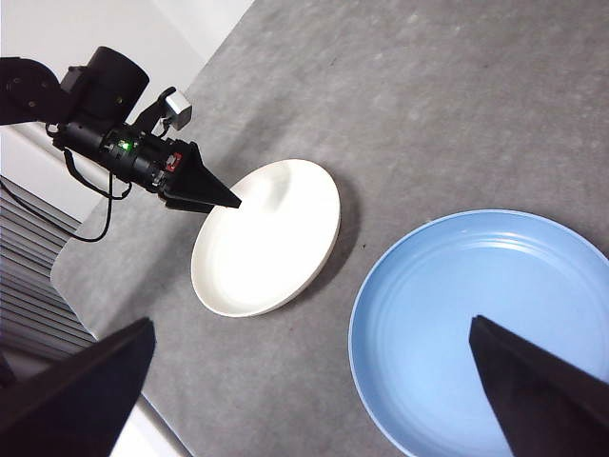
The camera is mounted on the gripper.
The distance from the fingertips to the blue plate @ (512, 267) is 266 mm.
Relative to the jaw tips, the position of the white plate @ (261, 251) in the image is higher.
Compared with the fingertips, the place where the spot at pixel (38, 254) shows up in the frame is higher.
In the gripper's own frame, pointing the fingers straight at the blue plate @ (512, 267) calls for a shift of 157 mm right and 80 mm down.
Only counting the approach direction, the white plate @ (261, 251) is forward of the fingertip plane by 338 mm.
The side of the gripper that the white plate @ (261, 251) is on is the left.
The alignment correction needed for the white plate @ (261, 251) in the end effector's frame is 58 mm left and 130 mm down.
